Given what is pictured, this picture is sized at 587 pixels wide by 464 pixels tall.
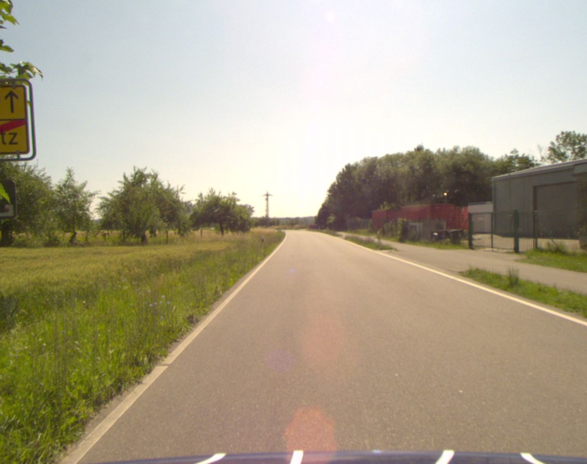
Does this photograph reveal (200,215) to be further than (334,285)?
Yes

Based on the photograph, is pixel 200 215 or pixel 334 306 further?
pixel 200 215

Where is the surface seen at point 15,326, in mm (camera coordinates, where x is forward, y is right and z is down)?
(7041, -4371, 1493)

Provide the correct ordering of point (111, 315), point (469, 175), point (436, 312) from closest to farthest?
point (111, 315) → point (436, 312) → point (469, 175)

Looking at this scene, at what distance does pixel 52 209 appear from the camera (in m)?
32.9

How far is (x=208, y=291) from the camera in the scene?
10863 millimetres

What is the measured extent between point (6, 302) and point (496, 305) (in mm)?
8451

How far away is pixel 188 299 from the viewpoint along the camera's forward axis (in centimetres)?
904

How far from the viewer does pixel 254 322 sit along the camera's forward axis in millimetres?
7793

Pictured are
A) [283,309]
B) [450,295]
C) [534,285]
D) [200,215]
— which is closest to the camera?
[283,309]

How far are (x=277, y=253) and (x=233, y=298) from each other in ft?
50.8

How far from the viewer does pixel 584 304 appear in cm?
808

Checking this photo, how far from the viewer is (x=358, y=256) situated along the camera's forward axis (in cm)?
2160

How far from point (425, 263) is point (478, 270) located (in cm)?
283

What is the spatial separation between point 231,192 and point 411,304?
38853mm

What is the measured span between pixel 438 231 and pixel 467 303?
857 inches

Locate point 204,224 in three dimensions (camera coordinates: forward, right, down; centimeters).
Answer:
(4721, -950, -78)

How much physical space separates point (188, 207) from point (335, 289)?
38.4 m

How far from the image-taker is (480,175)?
77948mm

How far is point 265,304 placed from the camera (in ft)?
31.2

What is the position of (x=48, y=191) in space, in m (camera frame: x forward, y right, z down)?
(32.64, -17.96, -2.95)

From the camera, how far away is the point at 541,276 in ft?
40.6
